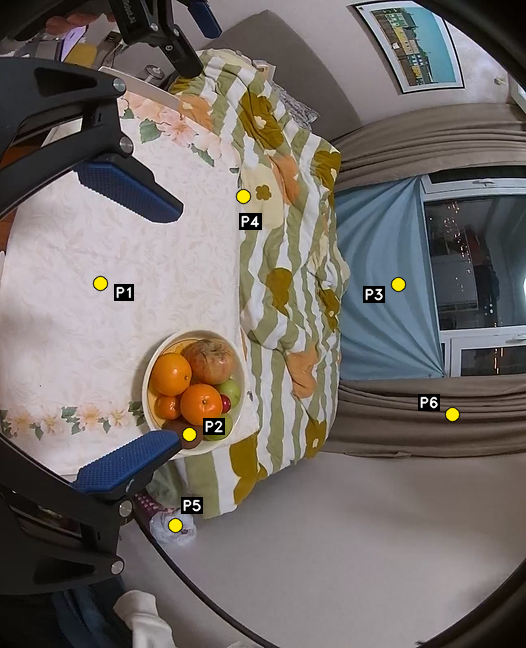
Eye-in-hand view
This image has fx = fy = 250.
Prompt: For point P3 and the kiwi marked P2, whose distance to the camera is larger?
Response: point P3

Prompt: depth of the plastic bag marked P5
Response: 0.574 meters

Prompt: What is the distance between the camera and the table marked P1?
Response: 0.283 meters

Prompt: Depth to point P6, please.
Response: 0.902 meters

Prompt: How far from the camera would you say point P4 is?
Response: 0.794 meters

